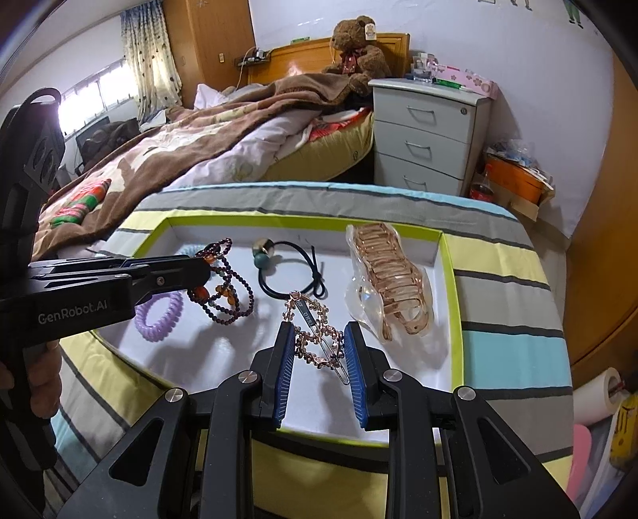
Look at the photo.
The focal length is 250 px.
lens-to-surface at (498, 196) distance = 766 mm.
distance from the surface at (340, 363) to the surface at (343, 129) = 885 mm.
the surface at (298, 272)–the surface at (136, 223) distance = 298 mm.
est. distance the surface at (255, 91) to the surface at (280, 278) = 1258 mm.
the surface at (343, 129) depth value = 801 mm.
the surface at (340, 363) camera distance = 122 mm.
